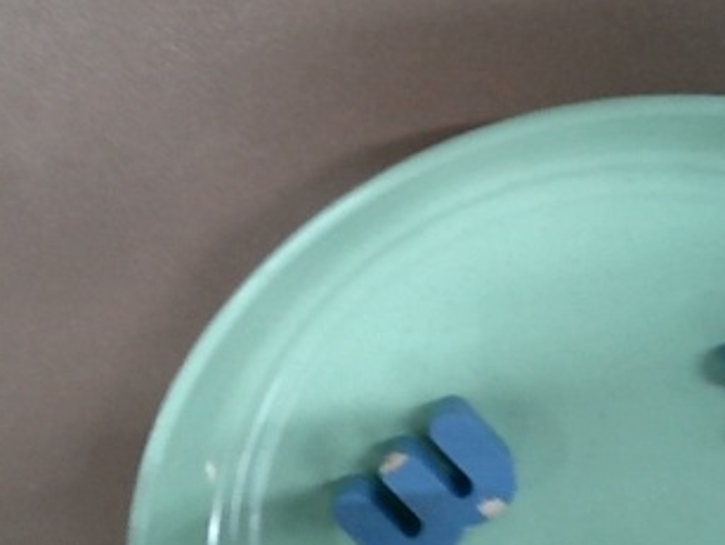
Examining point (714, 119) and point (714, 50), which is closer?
point (714, 119)

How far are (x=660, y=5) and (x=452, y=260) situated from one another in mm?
63

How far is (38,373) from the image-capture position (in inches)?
7.84

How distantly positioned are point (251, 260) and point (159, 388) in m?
0.035

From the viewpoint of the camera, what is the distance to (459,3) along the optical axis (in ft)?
0.570

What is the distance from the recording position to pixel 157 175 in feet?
0.611

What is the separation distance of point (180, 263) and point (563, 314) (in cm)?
7.9

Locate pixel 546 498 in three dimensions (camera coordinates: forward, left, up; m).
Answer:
(0.194, -0.039, -0.048)

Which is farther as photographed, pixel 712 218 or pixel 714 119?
pixel 712 218

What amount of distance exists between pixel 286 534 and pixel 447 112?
0.096m

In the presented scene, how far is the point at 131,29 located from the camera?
0.179 m

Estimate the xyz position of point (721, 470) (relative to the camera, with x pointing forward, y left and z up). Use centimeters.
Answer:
(18.8, -7.5, -4.1)

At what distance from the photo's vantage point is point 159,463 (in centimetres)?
17.3

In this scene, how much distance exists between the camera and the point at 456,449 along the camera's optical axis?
0.610 feet

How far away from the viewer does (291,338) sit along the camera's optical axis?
183 mm

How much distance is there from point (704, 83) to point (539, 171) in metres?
0.038

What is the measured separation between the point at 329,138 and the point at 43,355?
0.078m

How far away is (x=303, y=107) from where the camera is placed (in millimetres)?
181

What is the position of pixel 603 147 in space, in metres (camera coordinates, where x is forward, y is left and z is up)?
(0.163, -0.043, 0.022)

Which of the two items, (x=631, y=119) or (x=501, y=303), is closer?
(x=631, y=119)

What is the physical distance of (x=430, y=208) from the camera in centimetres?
17.2
